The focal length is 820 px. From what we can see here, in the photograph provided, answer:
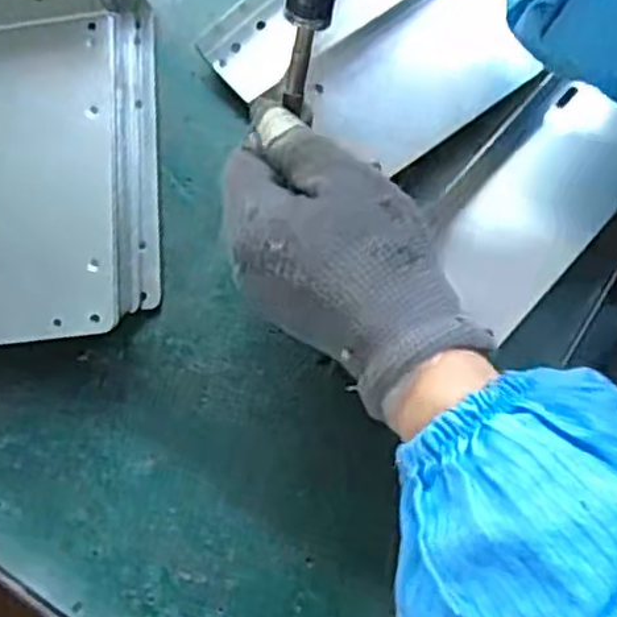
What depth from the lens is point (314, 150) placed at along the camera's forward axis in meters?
0.310

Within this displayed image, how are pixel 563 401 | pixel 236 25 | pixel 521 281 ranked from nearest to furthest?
pixel 563 401
pixel 521 281
pixel 236 25

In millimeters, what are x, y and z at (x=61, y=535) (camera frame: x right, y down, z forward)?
(-112, 104, 386)

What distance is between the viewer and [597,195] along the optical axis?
1.206ft

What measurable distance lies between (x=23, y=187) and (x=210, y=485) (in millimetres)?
166

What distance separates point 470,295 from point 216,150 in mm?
146

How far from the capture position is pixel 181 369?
39.4 centimetres

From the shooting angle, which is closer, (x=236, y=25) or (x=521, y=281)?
(x=521, y=281)

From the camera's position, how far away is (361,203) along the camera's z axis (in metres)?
0.294

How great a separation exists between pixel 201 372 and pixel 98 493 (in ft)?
0.238

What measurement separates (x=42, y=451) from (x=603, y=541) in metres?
0.262

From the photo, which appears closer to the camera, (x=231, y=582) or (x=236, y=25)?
(x=231, y=582)

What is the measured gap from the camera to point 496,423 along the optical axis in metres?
0.271

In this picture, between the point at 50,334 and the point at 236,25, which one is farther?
the point at 236,25

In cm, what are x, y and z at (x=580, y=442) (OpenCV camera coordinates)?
(9.1, 4.5, 26.9)

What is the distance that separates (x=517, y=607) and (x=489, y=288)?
155 millimetres

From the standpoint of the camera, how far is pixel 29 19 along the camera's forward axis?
40.0 cm

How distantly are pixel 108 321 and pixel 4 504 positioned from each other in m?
0.102

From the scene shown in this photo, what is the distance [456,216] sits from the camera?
0.378 m

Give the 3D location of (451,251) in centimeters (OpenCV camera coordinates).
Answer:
(6.6, -2.6, 37.4)

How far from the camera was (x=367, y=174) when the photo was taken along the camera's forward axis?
0.303m

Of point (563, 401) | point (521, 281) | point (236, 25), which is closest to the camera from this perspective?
point (563, 401)

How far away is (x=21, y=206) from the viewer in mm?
397
